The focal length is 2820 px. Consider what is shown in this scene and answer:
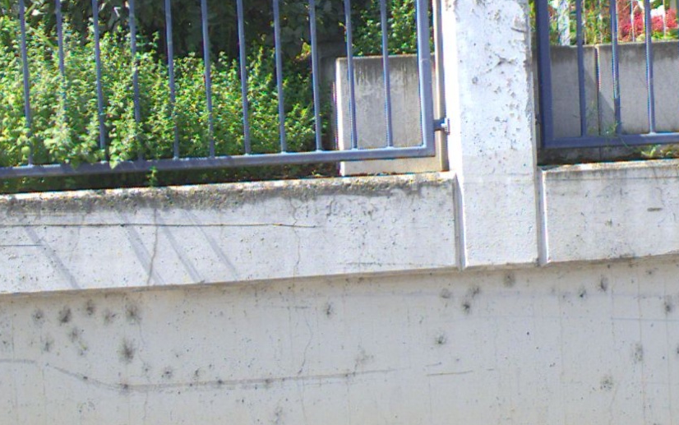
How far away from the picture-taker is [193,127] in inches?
401

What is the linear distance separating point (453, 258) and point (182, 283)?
98 cm

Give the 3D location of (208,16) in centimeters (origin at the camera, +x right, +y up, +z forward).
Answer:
(-51, 75, 1090)

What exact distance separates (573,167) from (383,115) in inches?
29.3

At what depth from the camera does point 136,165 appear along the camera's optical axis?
10149 mm

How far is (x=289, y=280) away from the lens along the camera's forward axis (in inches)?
398

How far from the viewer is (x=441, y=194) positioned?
10175 millimetres

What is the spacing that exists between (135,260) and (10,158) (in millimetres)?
582

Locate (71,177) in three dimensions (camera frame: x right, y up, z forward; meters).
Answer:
(-0.96, 0.12, 10.12)

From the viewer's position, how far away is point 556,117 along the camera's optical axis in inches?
405

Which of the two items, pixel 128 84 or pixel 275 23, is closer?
pixel 128 84

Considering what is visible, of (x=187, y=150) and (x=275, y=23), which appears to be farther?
(x=275, y=23)

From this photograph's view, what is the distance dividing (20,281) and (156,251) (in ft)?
1.62

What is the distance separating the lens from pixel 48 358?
10.1m

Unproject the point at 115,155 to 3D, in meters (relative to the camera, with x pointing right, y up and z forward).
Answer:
(-0.81, 0.20, 10.15)

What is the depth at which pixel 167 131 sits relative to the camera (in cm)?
1023

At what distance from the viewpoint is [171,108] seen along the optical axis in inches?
403

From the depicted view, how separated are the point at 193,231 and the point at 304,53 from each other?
1.06m

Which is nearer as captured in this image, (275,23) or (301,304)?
(301,304)

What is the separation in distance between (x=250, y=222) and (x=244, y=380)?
580 millimetres

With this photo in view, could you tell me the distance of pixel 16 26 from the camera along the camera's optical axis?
11.3 metres
